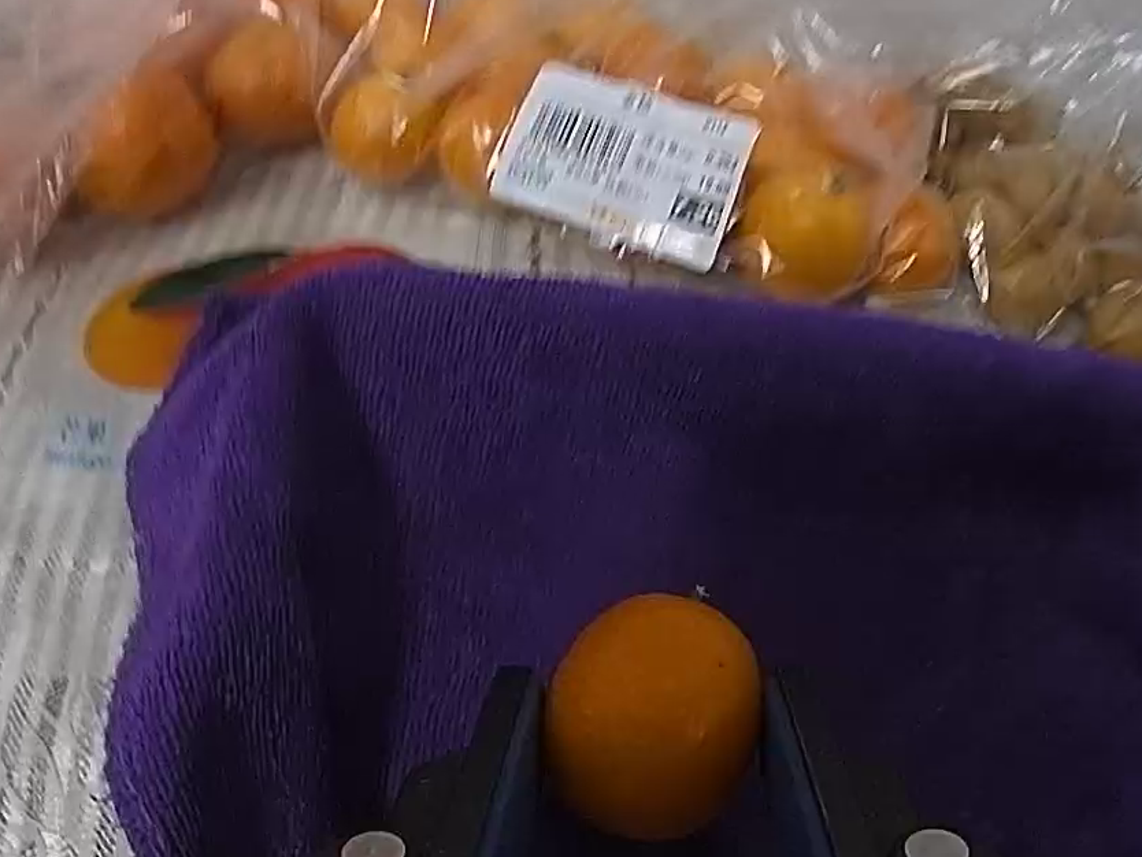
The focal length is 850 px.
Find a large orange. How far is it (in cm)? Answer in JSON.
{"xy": [652, 716], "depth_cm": 10.7}
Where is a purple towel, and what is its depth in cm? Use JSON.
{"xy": [1109, 605], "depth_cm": 16.7}
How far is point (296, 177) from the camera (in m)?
0.202
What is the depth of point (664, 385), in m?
0.150
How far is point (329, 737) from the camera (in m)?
0.115
